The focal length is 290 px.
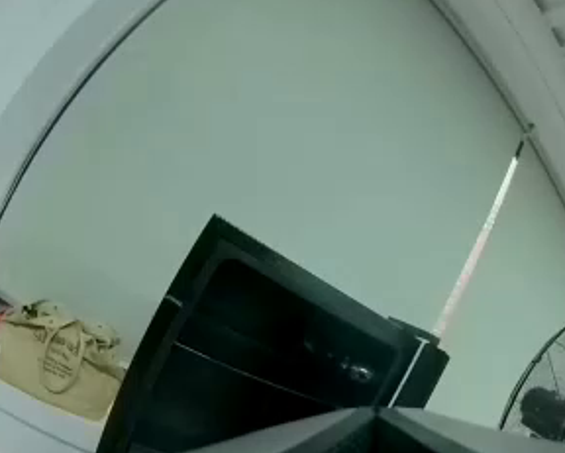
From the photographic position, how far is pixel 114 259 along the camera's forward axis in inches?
34.46

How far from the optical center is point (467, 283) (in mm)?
1207

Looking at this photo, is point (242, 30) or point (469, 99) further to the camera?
point (469, 99)

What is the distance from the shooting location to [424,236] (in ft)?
3.754

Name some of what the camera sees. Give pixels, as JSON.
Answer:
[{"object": "fridge", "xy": [254, 344]}]

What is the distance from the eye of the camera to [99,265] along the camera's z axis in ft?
2.837

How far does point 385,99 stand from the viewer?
1.085 meters

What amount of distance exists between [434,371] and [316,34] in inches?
44.93

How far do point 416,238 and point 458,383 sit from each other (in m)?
0.833

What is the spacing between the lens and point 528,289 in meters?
1.350

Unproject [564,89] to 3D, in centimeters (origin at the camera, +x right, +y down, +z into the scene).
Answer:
(142.7, -81.0, 106.5)

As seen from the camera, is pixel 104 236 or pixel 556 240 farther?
pixel 556 240

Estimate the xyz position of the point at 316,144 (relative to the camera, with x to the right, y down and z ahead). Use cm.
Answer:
(11.1, -28.8, 102.5)

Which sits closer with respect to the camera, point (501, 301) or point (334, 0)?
point (334, 0)

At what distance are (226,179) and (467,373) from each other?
146.5cm

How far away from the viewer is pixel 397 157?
1.102 metres

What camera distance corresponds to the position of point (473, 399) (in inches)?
48.25

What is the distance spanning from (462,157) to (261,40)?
97.5 cm
